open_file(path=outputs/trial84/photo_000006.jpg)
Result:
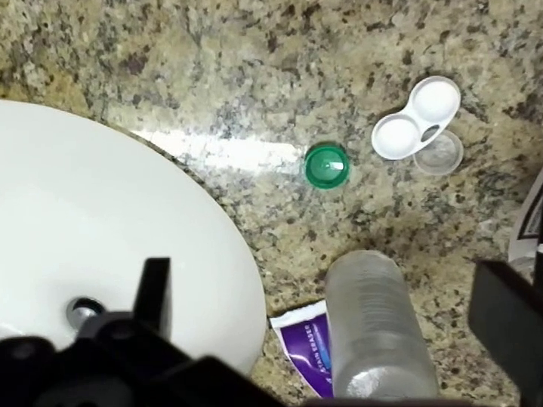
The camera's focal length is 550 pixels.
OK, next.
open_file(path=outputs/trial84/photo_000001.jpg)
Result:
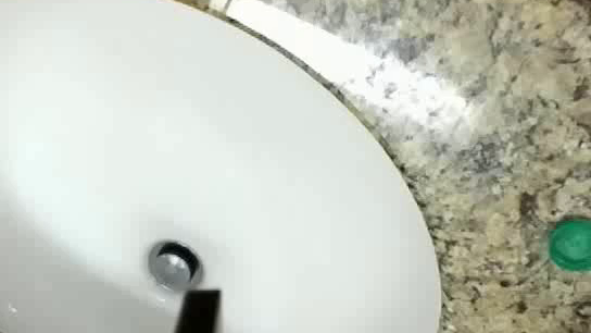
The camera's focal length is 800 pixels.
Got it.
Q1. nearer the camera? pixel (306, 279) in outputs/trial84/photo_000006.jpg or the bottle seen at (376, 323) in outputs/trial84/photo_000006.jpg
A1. The bottle seen at (376, 323) in outputs/trial84/photo_000006.jpg

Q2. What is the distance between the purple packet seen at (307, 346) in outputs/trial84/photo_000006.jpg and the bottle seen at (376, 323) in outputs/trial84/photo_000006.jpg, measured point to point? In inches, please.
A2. 4.6 inches

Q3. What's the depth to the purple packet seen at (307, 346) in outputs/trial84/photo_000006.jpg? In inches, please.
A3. 17.0 inches

